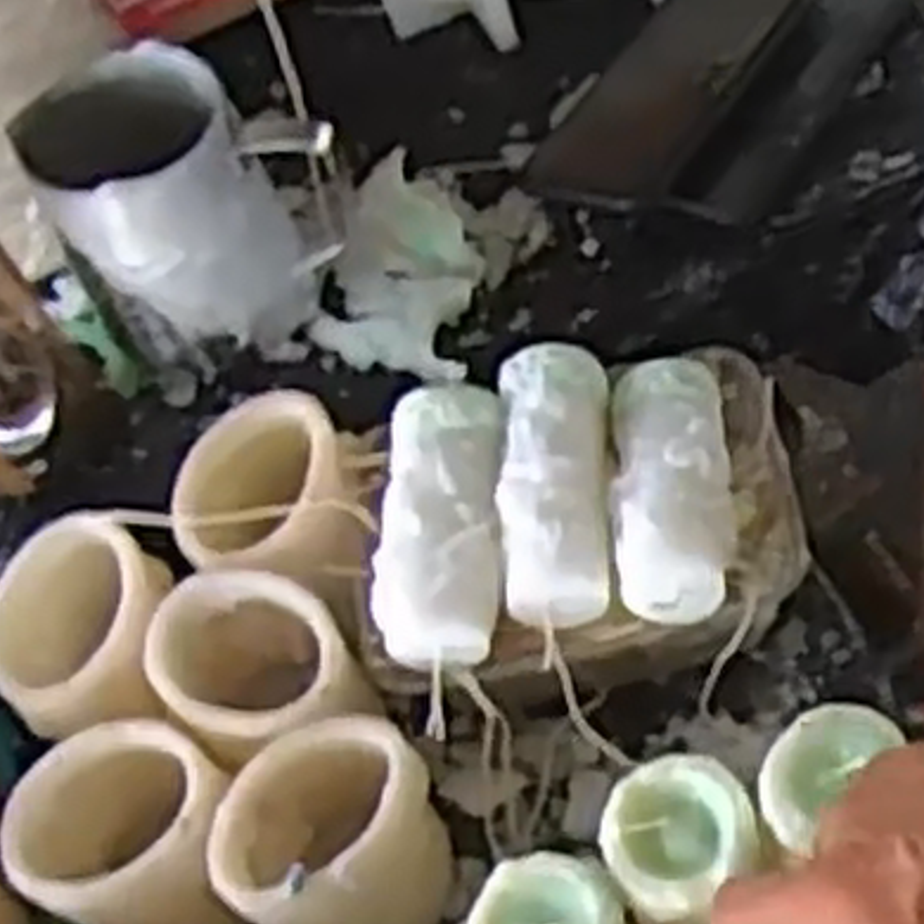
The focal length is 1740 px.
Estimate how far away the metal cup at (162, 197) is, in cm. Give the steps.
Edges: (105, 54), (270, 349)
Physical size ≈ 13.6 cm
Size in the image = √((270 - 105)² + (349 - 54)²) = 338 px
Depth = focal length × physical size / size in the image = 1740 × 13.6 / 338 = 70.0 cm
